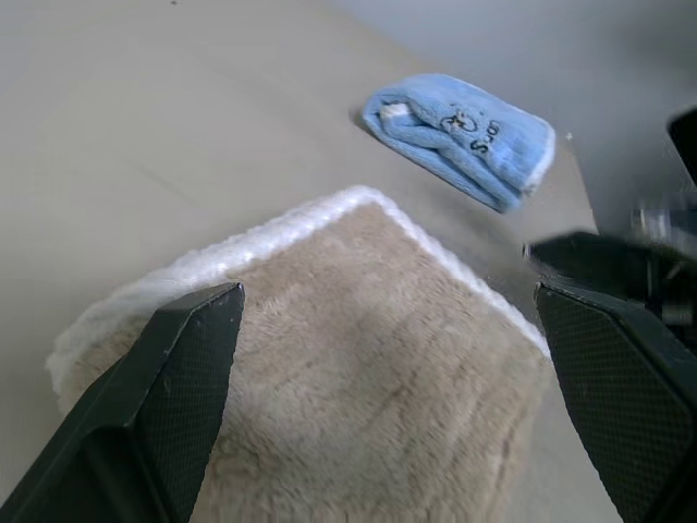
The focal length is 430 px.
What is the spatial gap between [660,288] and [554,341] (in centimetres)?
10.6

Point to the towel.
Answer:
(349, 372)

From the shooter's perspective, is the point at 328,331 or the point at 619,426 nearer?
the point at 619,426

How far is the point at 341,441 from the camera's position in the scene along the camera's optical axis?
0.11 metres

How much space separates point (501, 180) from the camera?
0.34 metres

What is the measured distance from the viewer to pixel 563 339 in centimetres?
8.9

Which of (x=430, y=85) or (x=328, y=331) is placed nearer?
(x=328, y=331)

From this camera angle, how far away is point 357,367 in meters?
0.12

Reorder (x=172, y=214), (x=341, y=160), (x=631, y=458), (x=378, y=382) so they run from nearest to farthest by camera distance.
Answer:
(x=631, y=458)
(x=378, y=382)
(x=172, y=214)
(x=341, y=160)

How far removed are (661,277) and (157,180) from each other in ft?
0.73

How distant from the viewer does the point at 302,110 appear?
33.7cm

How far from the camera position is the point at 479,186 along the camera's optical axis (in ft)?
1.15

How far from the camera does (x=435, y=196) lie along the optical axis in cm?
32.7

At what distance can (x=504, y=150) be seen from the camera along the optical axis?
0.34 m

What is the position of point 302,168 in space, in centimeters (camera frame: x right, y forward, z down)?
(-2.9, 26.9, -6.0)

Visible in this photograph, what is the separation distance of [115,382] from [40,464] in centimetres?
1.3

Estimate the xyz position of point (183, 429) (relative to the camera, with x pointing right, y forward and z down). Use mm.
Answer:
(-26, 68, 27)
